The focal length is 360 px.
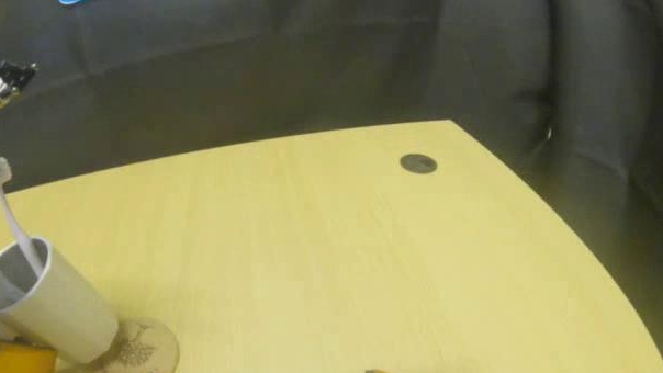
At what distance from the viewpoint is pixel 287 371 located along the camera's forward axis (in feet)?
0.81

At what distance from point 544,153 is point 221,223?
0.64 m

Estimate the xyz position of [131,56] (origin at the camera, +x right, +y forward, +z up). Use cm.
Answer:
(-34.6, 52.5, 28.4)

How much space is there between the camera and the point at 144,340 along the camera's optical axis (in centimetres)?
26.4

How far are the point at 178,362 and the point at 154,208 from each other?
27.7 centimetres

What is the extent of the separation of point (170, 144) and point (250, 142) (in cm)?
17.0

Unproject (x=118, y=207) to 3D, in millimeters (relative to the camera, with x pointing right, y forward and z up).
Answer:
(-320, 460, -29)

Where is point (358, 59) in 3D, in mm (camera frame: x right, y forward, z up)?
(56, 602, 261)

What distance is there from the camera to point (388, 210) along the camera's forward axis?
0.43 meters

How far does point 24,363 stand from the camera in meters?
0.14

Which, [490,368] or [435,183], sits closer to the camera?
[490,368]

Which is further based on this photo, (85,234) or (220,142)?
(220,142)

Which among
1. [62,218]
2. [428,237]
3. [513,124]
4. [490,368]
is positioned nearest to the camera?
[490,368]

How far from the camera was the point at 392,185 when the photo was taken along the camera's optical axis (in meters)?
0.48

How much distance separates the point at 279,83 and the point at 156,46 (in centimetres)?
23.7

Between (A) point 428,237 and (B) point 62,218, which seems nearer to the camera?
(A) point 428,237

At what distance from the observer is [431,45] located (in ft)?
1.97

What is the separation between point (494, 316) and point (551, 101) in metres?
0.57

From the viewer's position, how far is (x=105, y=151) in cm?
61.3

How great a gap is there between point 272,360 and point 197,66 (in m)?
0.55

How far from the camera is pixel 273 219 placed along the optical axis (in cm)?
42.4

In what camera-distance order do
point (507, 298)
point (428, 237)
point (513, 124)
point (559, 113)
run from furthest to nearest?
1. point (513, 124)
2. point (559, 113)
3. point (428, 237)
4. point (507, 298)

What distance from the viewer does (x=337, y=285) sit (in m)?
0.33
